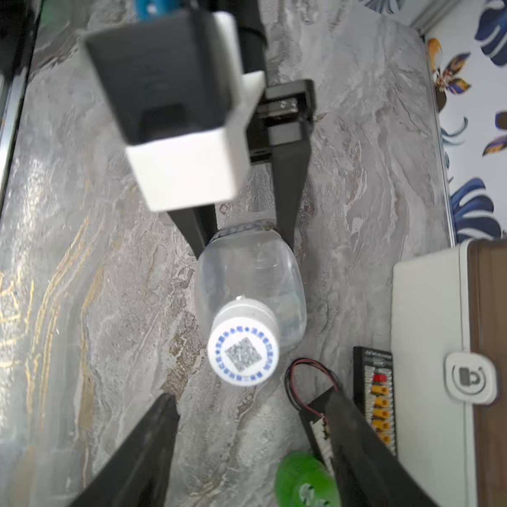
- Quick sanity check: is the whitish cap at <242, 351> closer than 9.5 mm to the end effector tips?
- no
